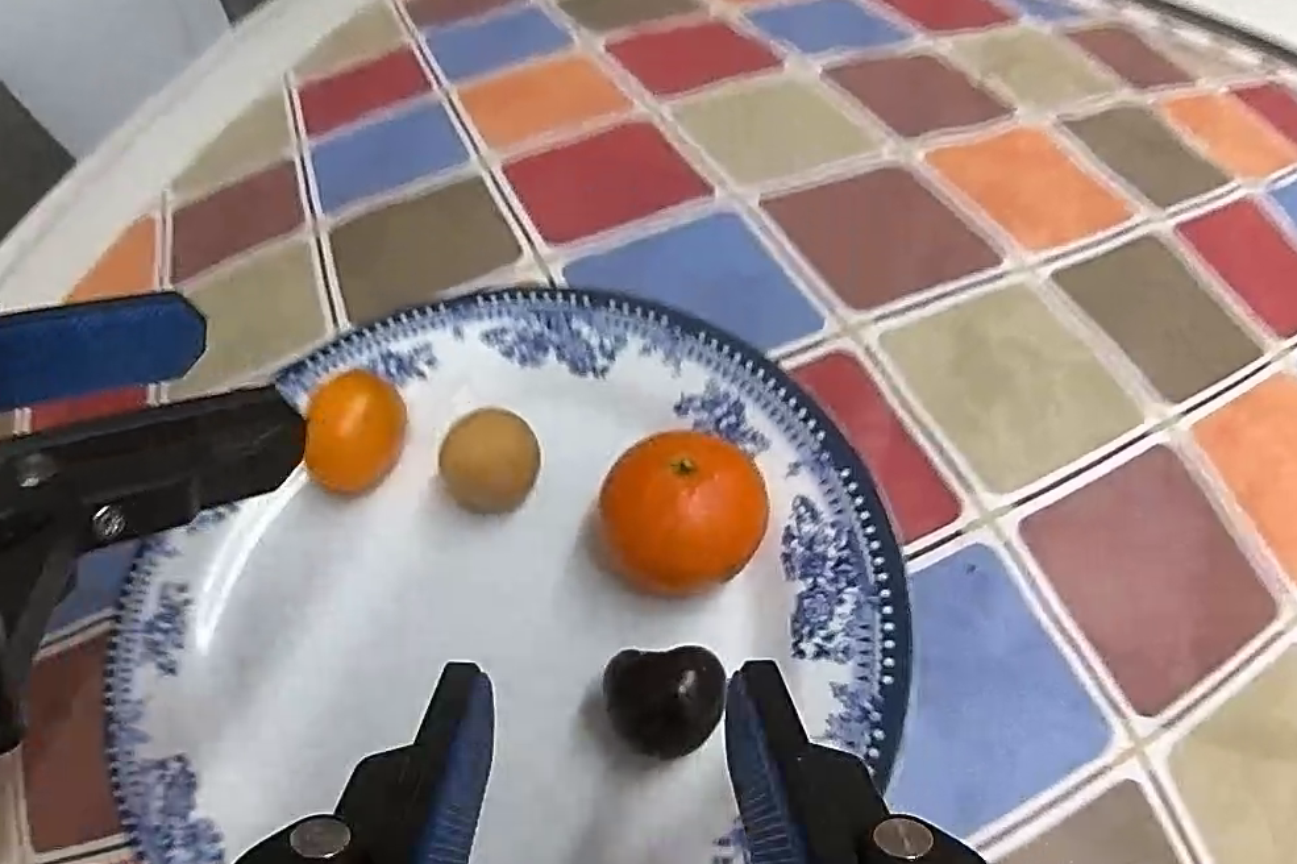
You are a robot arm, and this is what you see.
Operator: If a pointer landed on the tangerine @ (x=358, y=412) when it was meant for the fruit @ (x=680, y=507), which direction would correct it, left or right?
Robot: right
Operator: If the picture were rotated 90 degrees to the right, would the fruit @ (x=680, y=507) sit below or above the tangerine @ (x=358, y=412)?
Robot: below
